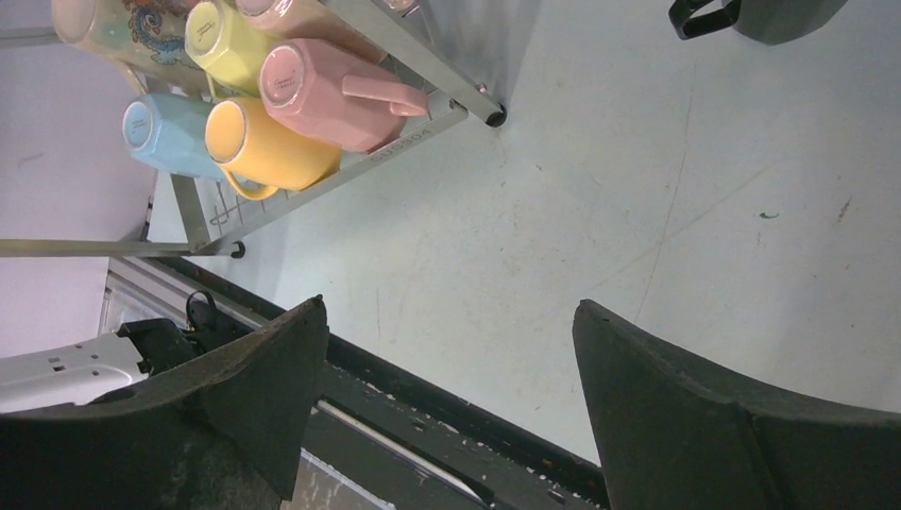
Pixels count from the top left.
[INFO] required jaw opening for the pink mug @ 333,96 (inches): 3
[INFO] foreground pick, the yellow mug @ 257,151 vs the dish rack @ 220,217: yellow mug
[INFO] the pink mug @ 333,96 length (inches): 5
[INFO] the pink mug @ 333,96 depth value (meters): 0.35
